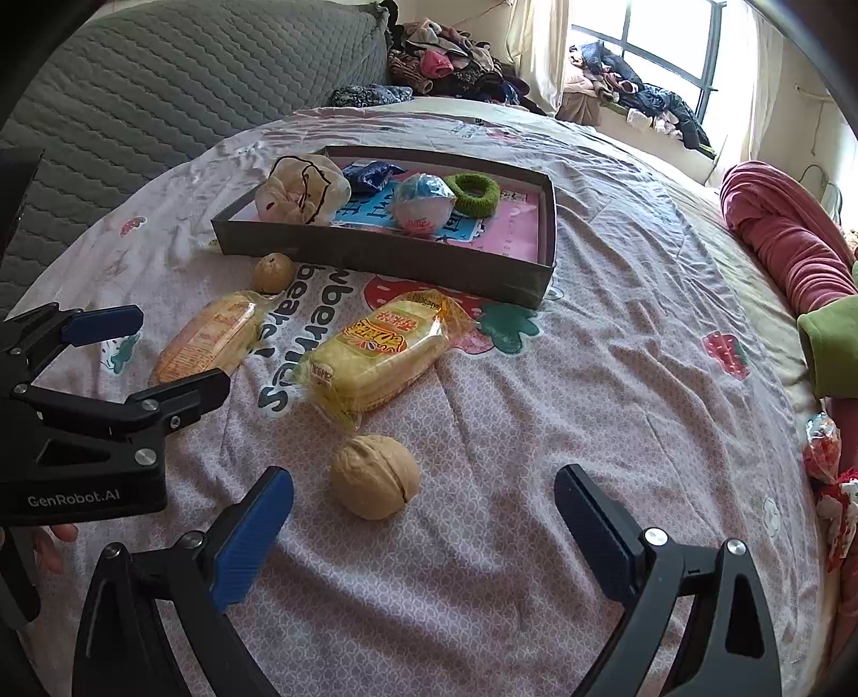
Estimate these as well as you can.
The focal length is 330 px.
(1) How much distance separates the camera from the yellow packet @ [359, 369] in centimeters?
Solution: About 14 cm
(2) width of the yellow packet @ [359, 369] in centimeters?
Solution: About 4 cm
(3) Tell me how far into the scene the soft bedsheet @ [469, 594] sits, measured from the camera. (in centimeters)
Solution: About 10 cm
